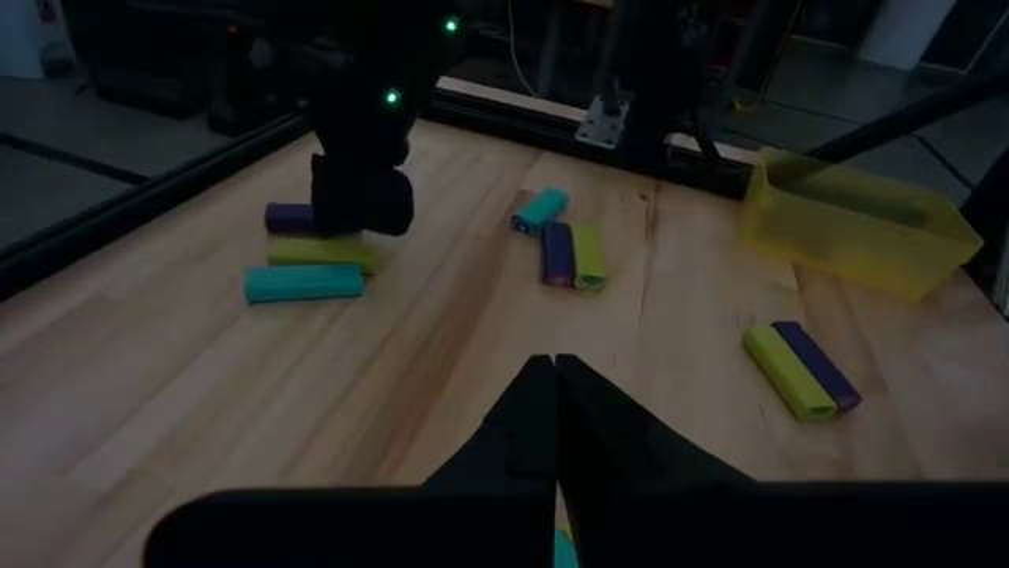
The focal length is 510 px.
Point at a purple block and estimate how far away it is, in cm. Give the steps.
Location: (825, 371)
Opposite edges: (786, 322), (853, 408)
Size in pixels = √((853 − 786)² + (408 − 322)²) = 109 px
Physical size ≈ 7.4 cm
Distance = focal length × physical size ÷ size in pixels = 510 × 7.4 ÷ 109 = 34.6 cm
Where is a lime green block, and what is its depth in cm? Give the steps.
Location: (807, 399)
Opposite edges: (750, 330), (823, 419)
Size in pixels = √((823 − 750)² + (419 − 330)²) = 115 px
Physical size ≈ 7.5 cm
Distance = focal length × physical size ÷ size in pixels = 510 × 7.5 ÷ 115 = 33.3 cm
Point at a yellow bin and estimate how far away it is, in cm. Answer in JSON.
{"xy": [860, 226], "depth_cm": 44.7}
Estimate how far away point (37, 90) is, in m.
2.401
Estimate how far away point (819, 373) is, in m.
0.346
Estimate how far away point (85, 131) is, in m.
2.174
